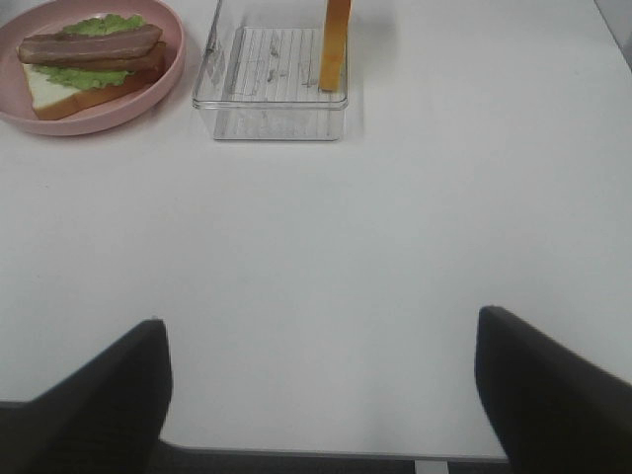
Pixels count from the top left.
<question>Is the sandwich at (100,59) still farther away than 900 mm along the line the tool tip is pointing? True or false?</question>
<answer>False</answer>
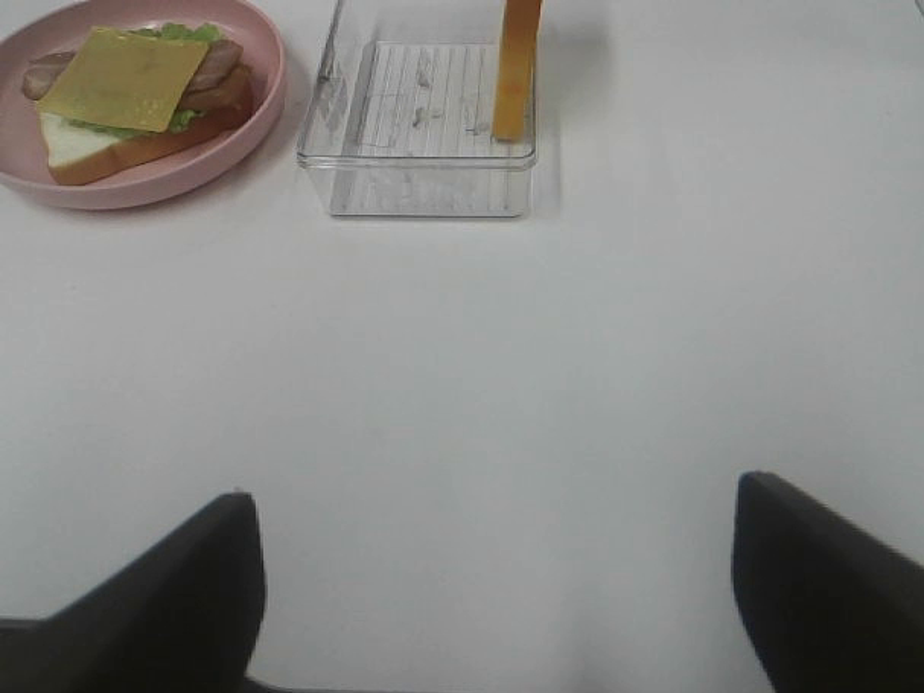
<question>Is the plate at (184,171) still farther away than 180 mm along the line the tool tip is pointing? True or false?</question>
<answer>True</answer>
